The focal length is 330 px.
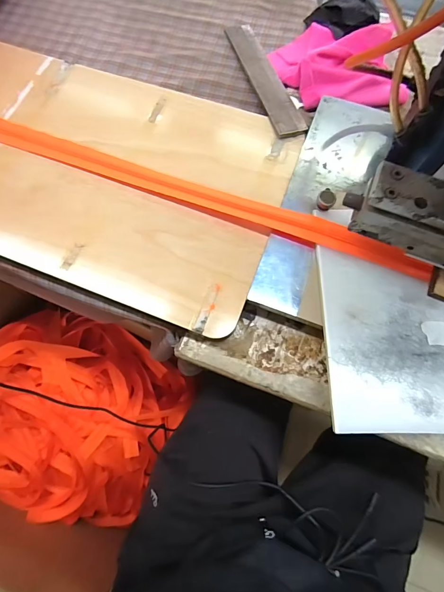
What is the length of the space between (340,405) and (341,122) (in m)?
0.343

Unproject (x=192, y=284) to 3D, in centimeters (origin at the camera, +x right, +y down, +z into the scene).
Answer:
(-3.2, -1.3, 36.1)

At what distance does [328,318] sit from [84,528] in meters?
0.922

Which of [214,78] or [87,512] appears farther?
[87,512]

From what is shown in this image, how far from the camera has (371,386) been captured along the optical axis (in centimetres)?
31.4

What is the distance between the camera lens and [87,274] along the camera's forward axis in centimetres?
36.3

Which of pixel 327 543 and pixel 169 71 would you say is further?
pixel 169 71

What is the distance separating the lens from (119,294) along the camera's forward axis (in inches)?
14.04

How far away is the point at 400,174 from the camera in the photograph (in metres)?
0.280

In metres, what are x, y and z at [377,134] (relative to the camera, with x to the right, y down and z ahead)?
(0.194, -0.202, 0.413)

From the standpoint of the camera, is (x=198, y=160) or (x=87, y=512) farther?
(x=87, y=512)

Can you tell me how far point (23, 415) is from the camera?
803 mm

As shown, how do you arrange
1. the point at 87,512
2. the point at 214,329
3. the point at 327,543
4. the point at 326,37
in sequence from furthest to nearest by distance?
the point at 87,512 > the point at 326,37 > the point at 327,543 > the point at 214,329

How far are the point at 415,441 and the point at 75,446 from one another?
0.746 metres

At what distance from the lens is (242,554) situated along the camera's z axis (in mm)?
400

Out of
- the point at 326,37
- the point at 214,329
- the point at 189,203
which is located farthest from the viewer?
the point at 326,37

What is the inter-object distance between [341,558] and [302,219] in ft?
1.340

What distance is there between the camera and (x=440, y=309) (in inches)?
13.20

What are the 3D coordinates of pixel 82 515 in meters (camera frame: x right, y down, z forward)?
(-0.352, 0.553, 0.834)

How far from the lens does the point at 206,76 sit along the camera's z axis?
19.36 inches

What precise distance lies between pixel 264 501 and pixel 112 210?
17.83 inches

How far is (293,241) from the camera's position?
0.370 m

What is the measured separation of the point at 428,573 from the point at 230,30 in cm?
154.9
